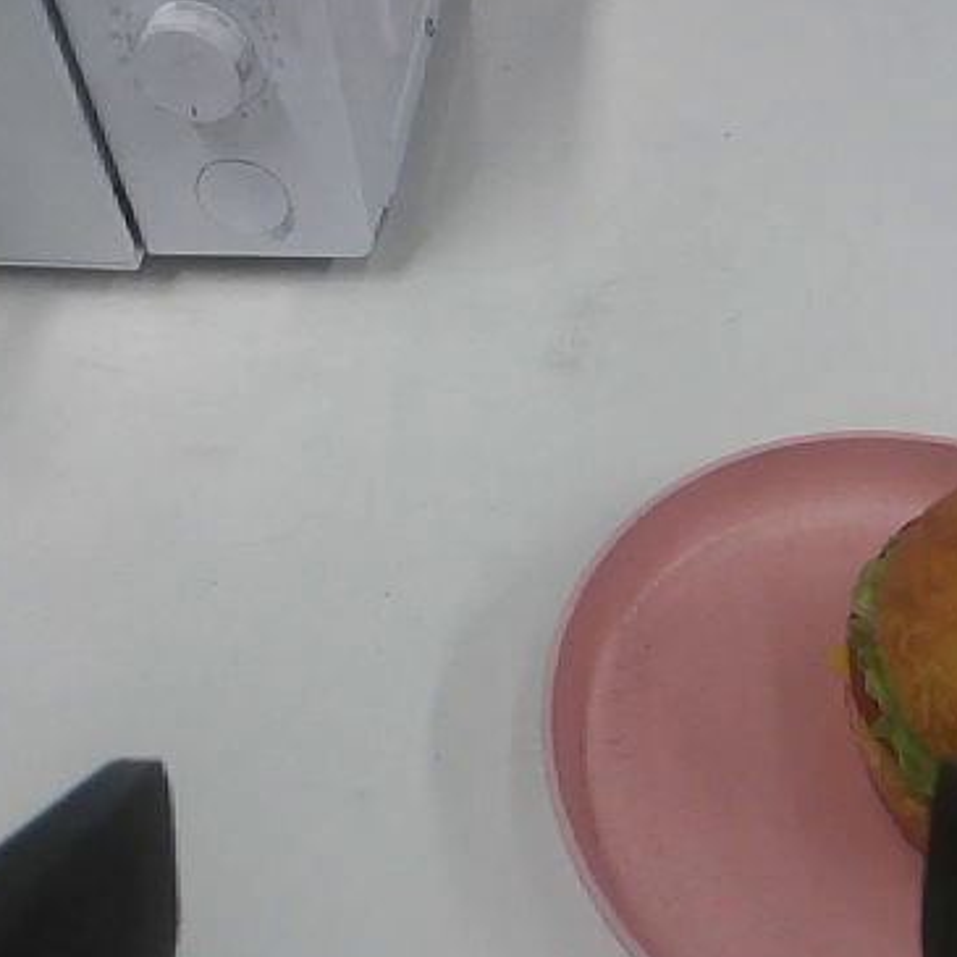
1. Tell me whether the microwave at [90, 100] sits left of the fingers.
Yes.
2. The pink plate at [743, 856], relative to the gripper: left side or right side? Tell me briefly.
Confirmed: right.
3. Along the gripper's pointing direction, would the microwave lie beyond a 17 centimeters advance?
Yes.
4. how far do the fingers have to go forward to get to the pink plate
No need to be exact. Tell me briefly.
It's 21 centimeters.
